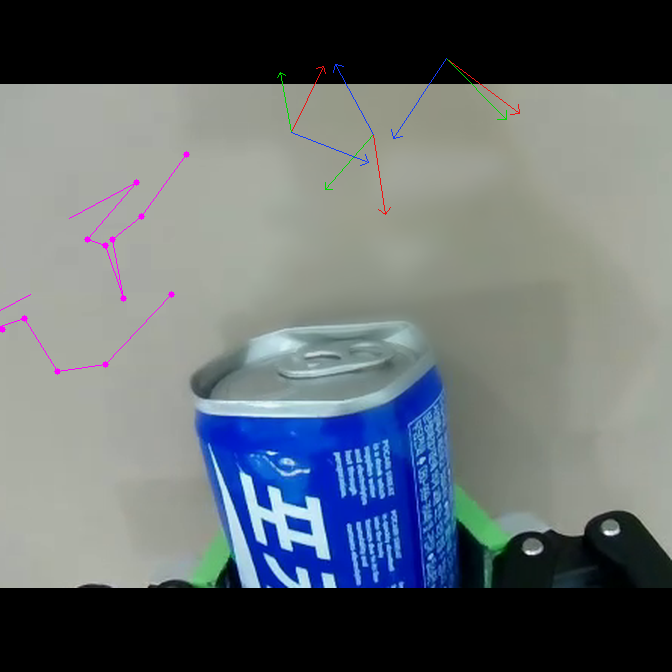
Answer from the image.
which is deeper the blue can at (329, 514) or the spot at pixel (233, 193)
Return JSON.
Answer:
{"answer": "spot at pixel (233, 193)"}
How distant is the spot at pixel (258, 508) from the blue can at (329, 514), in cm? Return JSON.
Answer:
{"answer_cm": 1.3}
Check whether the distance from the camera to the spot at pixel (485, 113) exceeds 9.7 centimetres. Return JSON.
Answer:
{"answer": true}
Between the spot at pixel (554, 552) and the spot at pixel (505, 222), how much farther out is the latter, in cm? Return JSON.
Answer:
{"answer_cm": 3.4}
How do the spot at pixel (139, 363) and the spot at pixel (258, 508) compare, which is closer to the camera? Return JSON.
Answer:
{"answer": "spot at pixel (258, 508)"}
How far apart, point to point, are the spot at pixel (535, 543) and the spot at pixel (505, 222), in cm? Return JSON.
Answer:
{"answer_cm": 7.6}
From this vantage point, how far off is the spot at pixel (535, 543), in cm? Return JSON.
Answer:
{"answer_cm": 9.8}
